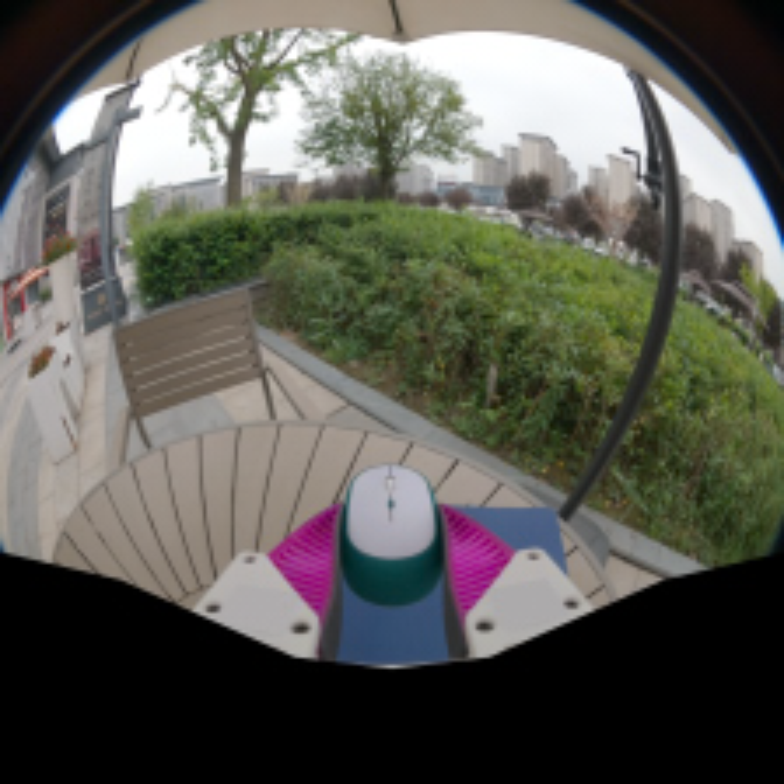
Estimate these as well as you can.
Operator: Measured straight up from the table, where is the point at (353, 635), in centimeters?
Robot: Its height is 0.0 centimetres.
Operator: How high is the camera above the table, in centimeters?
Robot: It's 30.8 centimetres up.
